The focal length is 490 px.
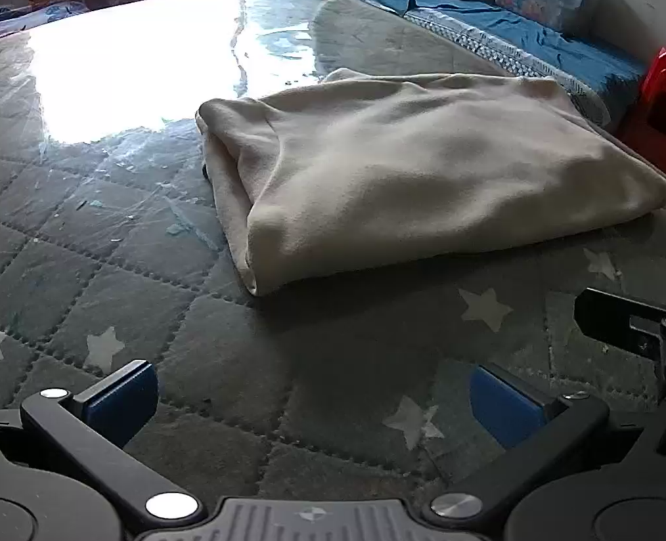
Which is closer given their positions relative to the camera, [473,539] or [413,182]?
[473,539]

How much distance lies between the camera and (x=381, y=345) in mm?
200

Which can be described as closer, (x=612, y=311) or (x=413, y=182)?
(x=612, y=311)

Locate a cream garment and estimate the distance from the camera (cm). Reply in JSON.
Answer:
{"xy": [418, 173], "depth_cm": 23.9}

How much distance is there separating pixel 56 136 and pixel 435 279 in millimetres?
272

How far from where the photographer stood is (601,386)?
0.19m

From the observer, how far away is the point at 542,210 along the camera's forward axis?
0.25 m

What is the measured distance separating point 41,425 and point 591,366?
0.689 feet

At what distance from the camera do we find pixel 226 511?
6.1cm

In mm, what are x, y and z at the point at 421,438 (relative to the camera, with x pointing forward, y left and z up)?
(170, -33, -62)

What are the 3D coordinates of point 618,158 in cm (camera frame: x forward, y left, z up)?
(28.3, -19.4, 7.3)

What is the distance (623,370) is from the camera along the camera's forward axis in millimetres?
194

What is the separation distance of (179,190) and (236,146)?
1.57 inches

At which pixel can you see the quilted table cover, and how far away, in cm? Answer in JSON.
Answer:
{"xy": [62, 245], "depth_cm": 22.4}

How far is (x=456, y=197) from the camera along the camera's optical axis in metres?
0.24

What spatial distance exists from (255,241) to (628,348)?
0.486 ft

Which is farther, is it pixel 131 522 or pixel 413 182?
pixel 413 182

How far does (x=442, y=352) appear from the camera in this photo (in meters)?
0.20

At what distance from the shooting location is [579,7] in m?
1.53
